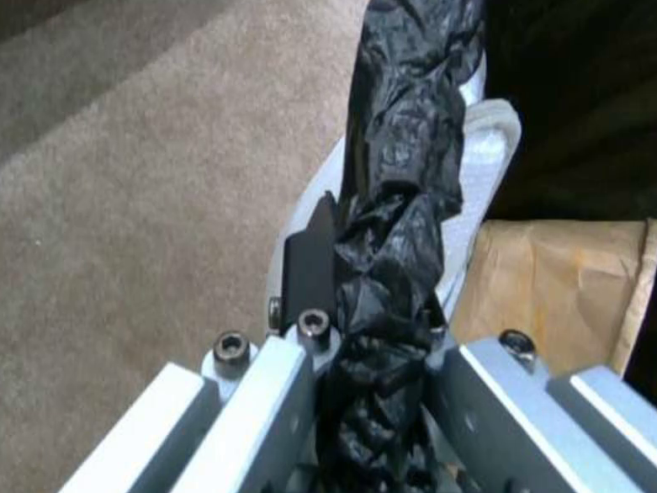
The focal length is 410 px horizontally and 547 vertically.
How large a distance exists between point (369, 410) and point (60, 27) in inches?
24.98

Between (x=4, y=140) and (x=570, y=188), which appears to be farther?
(x=4, y=140)

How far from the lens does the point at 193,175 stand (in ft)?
1.713

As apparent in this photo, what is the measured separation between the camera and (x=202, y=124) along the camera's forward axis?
558 mm

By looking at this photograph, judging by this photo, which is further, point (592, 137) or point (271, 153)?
point (271, 153)

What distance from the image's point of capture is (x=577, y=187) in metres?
0.226

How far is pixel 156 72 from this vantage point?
56.2cm

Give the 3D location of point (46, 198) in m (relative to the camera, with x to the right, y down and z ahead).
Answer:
(-0.316, -0.040, 0.437)

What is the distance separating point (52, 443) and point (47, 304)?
0.105m

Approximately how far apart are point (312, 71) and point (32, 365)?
505mm

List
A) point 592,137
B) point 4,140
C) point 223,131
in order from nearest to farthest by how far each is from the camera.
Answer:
point 592,137
point 4,140
point 223,131

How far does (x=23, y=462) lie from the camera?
34.7 centimetres

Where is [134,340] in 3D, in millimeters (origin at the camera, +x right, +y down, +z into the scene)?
(-204, 74, 420)

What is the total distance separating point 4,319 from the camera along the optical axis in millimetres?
380

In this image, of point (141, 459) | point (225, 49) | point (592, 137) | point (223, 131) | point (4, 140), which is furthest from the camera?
point (225, 49)

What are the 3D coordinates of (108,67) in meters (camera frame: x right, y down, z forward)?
(-0.301, -0.183, 0.534)

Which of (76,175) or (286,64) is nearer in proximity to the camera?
(76,175)

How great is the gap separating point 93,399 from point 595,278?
410mm

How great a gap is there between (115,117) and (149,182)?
3.41 inches

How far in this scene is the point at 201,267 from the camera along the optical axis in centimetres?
47.9

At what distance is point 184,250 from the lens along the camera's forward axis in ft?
1.571

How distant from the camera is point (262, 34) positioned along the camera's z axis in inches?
26.63

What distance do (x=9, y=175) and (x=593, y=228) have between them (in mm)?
537
